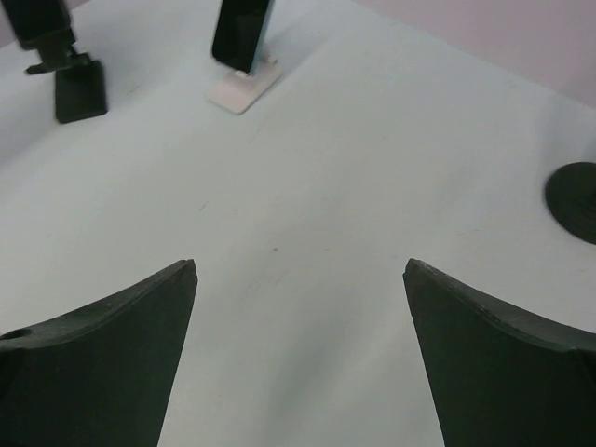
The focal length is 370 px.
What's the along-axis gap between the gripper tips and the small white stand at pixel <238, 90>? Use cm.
Still 39.8 cm.
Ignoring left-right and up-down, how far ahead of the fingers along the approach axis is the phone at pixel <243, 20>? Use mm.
Around 394 mm to go.
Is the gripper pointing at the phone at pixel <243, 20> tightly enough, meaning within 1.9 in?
Nope.
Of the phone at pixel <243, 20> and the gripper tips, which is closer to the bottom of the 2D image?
The gripper tips are nearer the bottom of the 2D image than the phone at pixel <243, 20>.
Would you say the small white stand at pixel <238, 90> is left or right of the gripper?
Left, no doubt.
